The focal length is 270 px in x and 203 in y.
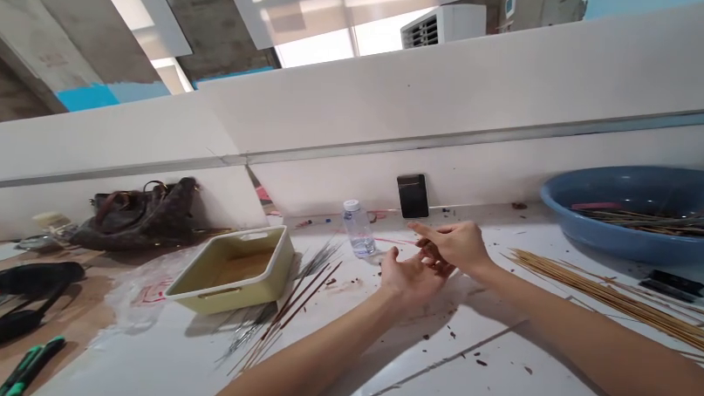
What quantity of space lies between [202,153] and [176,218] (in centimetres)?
27.4

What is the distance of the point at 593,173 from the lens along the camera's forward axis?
595 mm

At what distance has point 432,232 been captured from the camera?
397 millimetres

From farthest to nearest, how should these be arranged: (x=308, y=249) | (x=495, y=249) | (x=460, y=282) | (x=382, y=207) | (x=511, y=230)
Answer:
(x=382, y=207) > (x=308, y=249) > (x=511, y=230) > (x=495, y=249) > (x=460, y=282)

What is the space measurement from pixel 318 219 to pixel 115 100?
96.53 inches

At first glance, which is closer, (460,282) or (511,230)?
(460,282)

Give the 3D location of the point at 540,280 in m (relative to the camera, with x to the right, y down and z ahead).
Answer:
(0.345, 0.202, 0.434)

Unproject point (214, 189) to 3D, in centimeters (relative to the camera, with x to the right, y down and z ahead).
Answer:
(-44.3, -2.6, 96.2)

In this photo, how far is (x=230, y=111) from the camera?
2.451 ft

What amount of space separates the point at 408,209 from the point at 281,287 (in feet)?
1.39

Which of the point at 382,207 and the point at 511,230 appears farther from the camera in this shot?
the point at 382,207

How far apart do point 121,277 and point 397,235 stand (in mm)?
677

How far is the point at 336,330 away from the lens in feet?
1.09

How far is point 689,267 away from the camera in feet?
1.35

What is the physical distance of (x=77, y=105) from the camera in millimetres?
2376

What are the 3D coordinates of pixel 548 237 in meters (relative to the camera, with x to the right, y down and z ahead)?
(0.453, 0.123, 0.561)

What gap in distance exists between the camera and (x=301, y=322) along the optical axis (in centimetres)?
45.3

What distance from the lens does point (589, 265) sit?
1.496 feet

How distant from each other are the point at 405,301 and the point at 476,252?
144 millimetres

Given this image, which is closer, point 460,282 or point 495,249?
point 460,282

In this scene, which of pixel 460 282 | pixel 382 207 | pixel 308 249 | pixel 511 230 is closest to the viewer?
pixel 460 282

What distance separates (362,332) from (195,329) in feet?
1.20

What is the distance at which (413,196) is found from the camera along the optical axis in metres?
0.76
